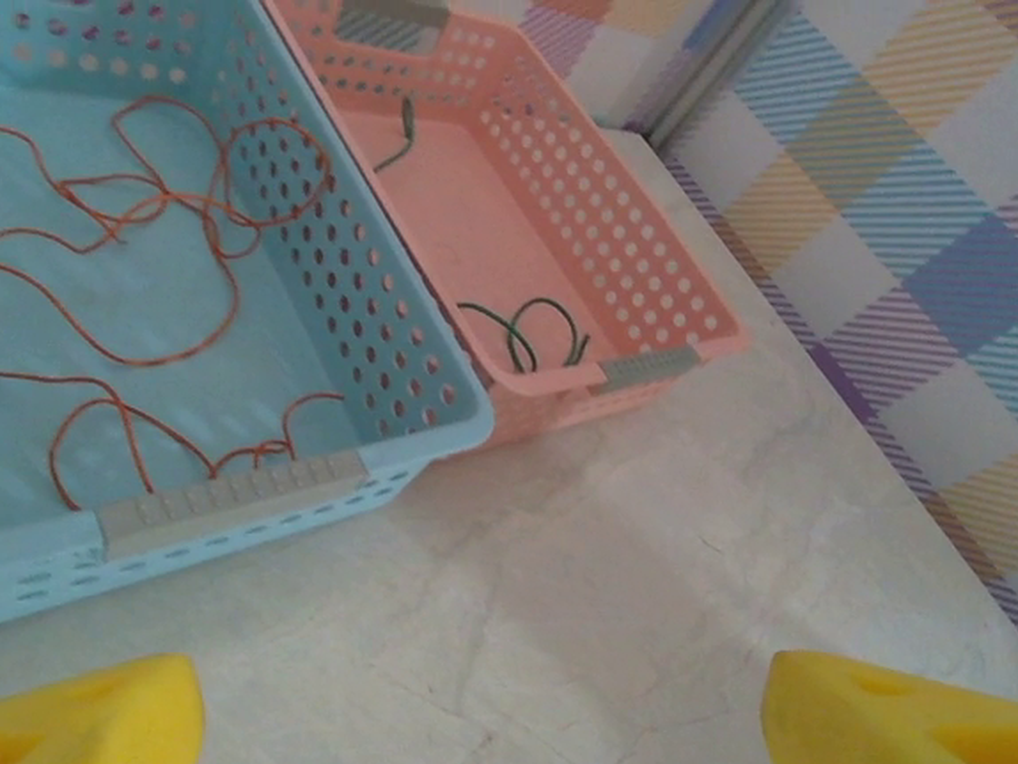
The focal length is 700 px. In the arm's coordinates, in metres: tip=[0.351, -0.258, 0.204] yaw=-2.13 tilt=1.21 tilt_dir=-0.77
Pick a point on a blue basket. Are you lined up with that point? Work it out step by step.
Blue basket: pixel (371, 311)
Spot straight below the gripper: below the image
Error right in the image: about 0.014 m
Error up in the image: about 0.209 m
Image right, in the arm's axes = (cos(yaw), sin(yaw)) = (cos(-2.13), sin(-2.13)) = (-0.531, -0.848)
Image up, in the arm's axes = (-sin(yaw), cos(yaw)) = (0.848, -0.531)
Move = error right * image right + error up * image up = 0.014 * (-0.531, -0.848) + 0.209 * (0.848, -0.531) = (0.170, -0.123) m
Target = tip + move = (0.351, -0.258) + (0.170, -0.123) = (0.521, -0.381) m
Distance to move = sqrt(0.170^2 + (-0.123)^2) = 0.210 m
Lined up (within 0.02 m)? 0.210 >= 0.02, so no
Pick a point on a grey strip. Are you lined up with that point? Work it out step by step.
Grey strip: pixel (646, 371)
Spot straight below the gripper: below the image
Error right in the image: about 0.145 m
Error up in the image: about 0.205 m
Image right, in the arm's axes = (cos(yaw), sin(yaw)) = (cos(-2.13), sin(-2.13)) = (-0.531, -0.848)
Image up, in the arm's axes = (-sin(yaw), cos(yaw)) = (0.848, -0.531)
Move = error right * image right + error up * image up = 0.145 * (-0.531, -0.848) + 0.205 * (0.848, -0.531) = (0.097, -0.232) m
Target = tip + move = (0.351, -0.258) + (0.097, -0.232) = (0.448, -0.490) m
Distance to move = sqrt(0.097^2 + (-0.232)^2) = 0.251 m
Lined up (within 0.02 m)? 0.251 >= 0.02, so no
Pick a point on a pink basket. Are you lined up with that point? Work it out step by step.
Pink basket: pixel (637, 240)
Spot straight below the gripper: below the image
Error right in the image: about 0.179 m
Error up in the image: about 0.351 m
Image right, in the arm's axes = (cos(yaw), sin(yaw)) = (cos(-2.13), sin(-2.13)) = (-0.531, -0.848)
Image up, in the arm's axes = (-sin(yaw), cos(yaw)) = (0.848, -0.531)
Move = error right * image right + error up * image up = 0.179 * (-0.531, -0.848) + 0.351 * (0.848, -0.531) = (0.203, -0.338) m
Target = tip + move = (0.351, -0.258) + (0.203, -0.338) = (0.554, -0.596) m
Distance to move = sqrt(0.203^2 + (-0.338)^2) = 0.394 m
Lined up (within 0.02 m)? 0.394 >= 0.02, so no
